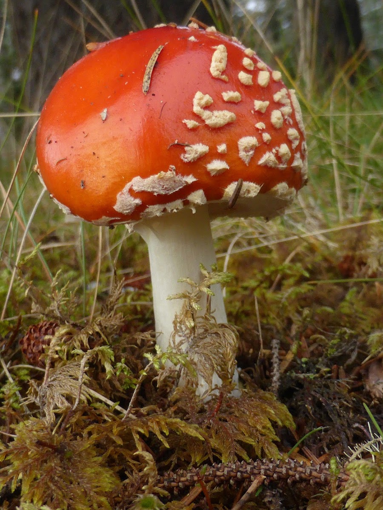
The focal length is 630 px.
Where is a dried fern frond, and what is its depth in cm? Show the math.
Pixel: (204, 332)
Endpoints: (201, 265), (211, 390)
Size in the image = sqrt((211 - 201)**2 + (390 - 265)**2) = 125 px
Real size ~ 4.7 cm
Distance from the camera = focal length * real size / size in the image = 630 * 4.7 / 125 = 23.7 cm
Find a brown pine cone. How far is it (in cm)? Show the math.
Pixel: (37, 341)
Endpoints: (28, 361), (46, 321)
Size in the image = sqrt((46 - 28)**2 + (361 - 321)**2) = 44 px
Real size ~ 1.8 cm
Distance from the camera = focal length * real size / size in the image = 630 * 1.8 / 44 = 25.8 cm
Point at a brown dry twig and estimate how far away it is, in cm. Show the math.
Pixel: (252, 472)
Endpoints: (158, 477), (344, 471)
Size in the image = sqrt((344 - 158)**2 + (477 - 471)**2) = 186 px
Real size ~ 6.0 cm
Distance from the camera = focal length * real size / size in the image = 630 * 6.0 / 186 = 20.3 cm
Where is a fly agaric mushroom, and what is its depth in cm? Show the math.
Pixel: (172, 145)
Endpoints: (47, 100), (294, 194)
Size in the image = sqrt((294 - 47)**2 + (194 - 100)**2) = 264 px
Real size ~ 9.4 cm
Distance from the camera = focal length * real size / size in the image = 630 * 9.4 / 264 = 22.4 cm
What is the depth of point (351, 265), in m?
0.359
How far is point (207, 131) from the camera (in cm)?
21.7
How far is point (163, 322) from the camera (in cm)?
26.4
